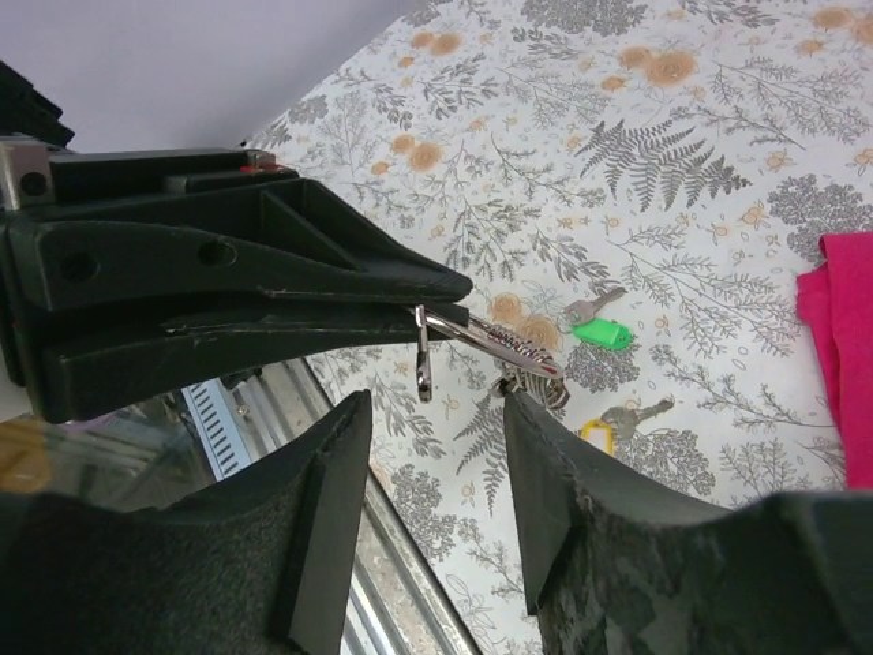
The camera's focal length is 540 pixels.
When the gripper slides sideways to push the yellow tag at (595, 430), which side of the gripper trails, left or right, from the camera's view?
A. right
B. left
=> B
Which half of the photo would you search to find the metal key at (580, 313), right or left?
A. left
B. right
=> B
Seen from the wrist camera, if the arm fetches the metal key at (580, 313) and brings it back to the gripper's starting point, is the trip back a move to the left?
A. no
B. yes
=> B
